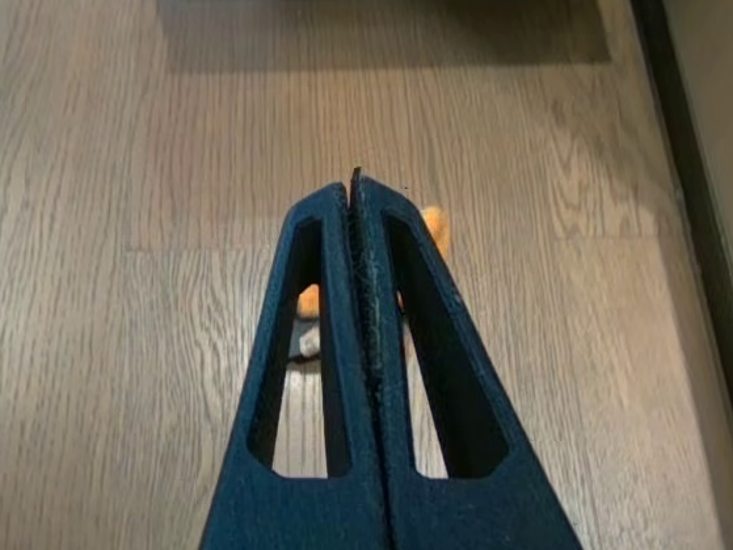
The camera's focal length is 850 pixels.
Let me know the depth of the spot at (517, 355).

The spot at (517, 355) sits about 0.73 m away.

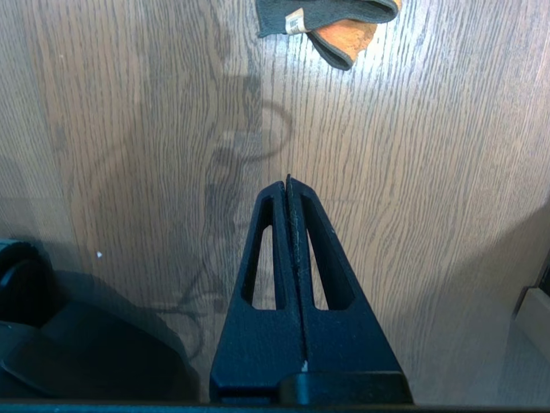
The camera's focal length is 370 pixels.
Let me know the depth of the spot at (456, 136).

The spot at (456, 136) sits about 0.43 m away.

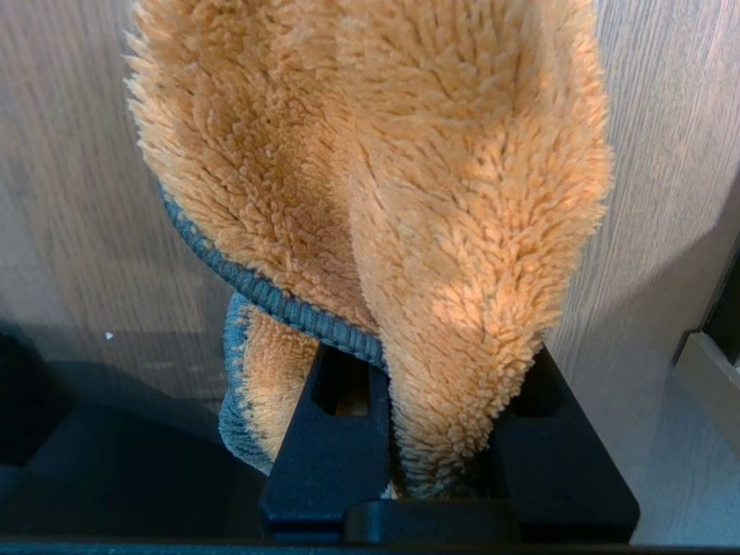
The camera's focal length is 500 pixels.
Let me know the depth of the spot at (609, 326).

The spot at (609, 326) sits about 0.51 m away.

